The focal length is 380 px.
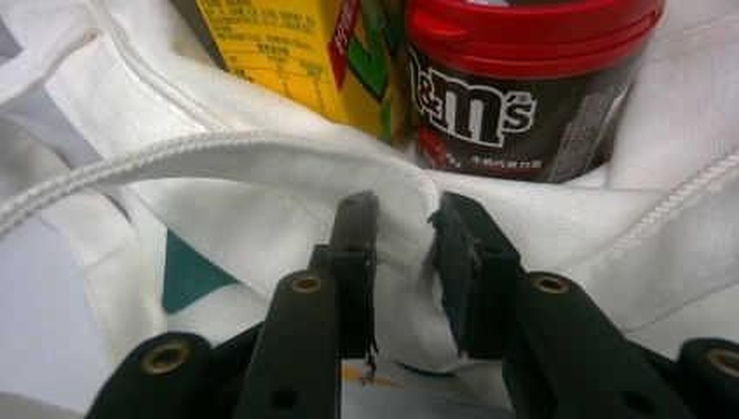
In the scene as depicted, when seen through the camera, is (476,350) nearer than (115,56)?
Yes

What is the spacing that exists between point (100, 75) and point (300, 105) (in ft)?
0.234

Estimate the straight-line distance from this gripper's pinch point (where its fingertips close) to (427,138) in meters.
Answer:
0.033

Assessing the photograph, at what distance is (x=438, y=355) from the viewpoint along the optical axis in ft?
0.300

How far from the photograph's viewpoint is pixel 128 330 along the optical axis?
11.2cm

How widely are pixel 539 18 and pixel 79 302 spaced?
0.172 m

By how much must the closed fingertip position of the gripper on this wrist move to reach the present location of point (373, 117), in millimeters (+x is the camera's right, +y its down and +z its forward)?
(-7, -37, 14)

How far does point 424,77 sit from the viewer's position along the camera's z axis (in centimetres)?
10.4

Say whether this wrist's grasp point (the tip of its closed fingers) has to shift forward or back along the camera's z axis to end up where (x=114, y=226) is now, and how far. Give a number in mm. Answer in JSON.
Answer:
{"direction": "forward", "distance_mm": 43}

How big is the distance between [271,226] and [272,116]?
33 mm

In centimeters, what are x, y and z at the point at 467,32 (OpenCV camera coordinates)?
(2.2, -4.0, 8.5)

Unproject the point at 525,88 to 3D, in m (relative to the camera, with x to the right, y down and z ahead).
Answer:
(0.037, -0.029, 0.090)

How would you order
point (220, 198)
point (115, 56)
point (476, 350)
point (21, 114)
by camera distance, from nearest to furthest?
point (476, 350) < point (220, 198) < point (115, 56) < point (21, 114)

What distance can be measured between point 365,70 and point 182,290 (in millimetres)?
85

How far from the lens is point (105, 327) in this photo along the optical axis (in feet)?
0.392

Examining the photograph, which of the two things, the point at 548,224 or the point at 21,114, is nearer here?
the point at 548,224

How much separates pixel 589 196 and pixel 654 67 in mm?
52

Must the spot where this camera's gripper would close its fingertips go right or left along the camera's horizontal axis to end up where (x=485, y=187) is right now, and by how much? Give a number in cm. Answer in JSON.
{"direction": "right", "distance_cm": 2.1}

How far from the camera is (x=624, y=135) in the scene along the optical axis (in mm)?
115

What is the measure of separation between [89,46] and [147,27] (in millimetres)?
25

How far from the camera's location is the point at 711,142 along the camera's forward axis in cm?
10.2

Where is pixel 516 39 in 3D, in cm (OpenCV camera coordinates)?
(3.2, -3.7, 8.2)

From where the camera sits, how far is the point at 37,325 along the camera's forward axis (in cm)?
13.6

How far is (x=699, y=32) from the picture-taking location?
107mm

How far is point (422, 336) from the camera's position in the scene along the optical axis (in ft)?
0.312

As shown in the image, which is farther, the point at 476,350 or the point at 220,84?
the point at 220,84

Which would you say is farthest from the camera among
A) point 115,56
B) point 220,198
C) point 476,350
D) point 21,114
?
point 21,114
